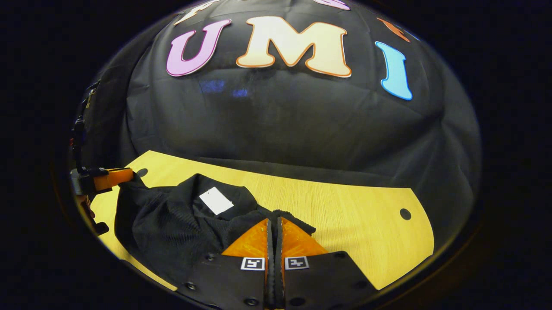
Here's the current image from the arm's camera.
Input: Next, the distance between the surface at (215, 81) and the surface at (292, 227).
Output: ~482 mm
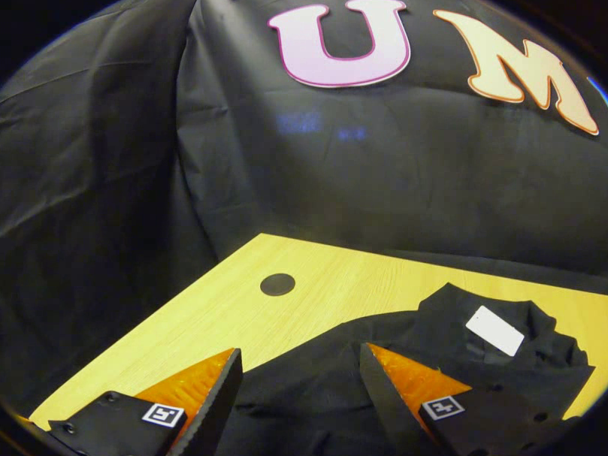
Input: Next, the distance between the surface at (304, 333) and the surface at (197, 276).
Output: ~574 mm
